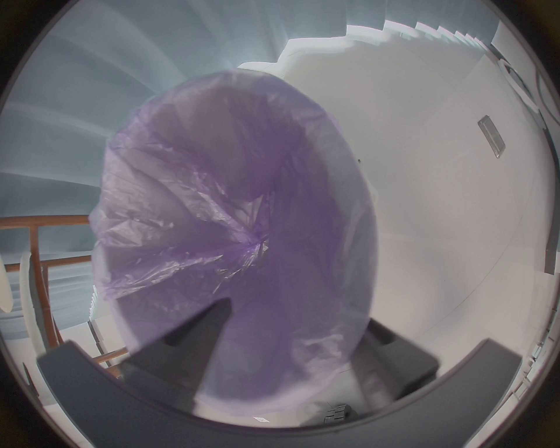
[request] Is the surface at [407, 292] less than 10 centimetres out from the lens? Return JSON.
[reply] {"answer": false}
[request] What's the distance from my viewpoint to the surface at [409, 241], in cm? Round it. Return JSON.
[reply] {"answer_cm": 24}
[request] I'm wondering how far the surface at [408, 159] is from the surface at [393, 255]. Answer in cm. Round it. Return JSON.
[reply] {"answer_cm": 20}
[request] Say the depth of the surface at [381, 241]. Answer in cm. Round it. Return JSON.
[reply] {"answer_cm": 25}
